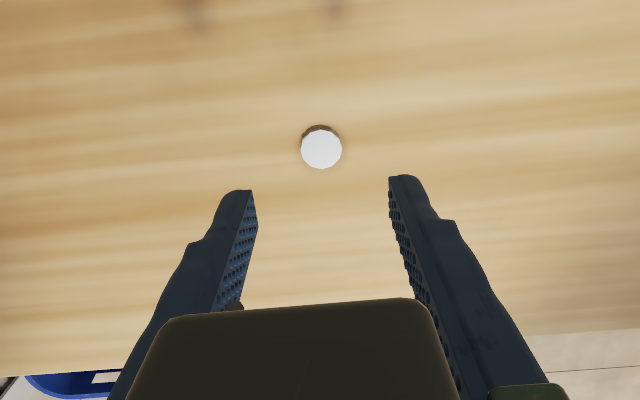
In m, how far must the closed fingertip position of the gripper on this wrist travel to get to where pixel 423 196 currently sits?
0.04

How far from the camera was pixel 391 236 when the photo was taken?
253 mm

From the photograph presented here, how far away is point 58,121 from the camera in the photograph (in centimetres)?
22.5

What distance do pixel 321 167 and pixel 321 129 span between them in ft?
0.07

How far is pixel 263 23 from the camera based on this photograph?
0.20m

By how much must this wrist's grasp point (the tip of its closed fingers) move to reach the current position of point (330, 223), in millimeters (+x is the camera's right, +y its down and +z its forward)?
(5, 13, 81)

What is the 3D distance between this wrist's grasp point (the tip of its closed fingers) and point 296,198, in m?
0.08

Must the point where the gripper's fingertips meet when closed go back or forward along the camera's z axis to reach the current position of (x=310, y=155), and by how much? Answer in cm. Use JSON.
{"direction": "forward", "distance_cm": 6.0}

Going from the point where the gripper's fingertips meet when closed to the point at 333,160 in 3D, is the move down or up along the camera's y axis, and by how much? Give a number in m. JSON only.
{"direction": "up", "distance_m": 0.022}

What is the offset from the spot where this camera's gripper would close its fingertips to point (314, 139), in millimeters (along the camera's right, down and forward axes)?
(-3, -32, 57)

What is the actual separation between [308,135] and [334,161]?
20 mm

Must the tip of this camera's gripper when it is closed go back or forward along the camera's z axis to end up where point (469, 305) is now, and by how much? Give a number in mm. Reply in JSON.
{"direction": "back", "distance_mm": 75}

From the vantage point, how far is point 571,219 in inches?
9.78

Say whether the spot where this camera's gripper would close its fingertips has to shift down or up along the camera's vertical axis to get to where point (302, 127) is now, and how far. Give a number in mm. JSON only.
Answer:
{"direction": "up", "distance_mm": 38}

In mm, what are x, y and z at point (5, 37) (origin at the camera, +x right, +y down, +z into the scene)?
(-149, -77, 207)

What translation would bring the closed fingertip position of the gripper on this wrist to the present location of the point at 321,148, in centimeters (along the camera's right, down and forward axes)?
(0.0, -2.8, 5.9)

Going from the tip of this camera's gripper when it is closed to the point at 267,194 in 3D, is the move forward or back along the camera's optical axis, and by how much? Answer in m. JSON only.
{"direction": "forward", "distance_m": 0.073}

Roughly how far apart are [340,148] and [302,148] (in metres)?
0.02

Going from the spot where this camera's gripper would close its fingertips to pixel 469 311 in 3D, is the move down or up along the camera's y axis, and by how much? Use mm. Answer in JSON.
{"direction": "down", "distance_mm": 22}

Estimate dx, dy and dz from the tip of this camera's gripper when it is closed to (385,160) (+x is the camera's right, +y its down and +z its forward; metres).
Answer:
(0.034, -0.022, 0.065)
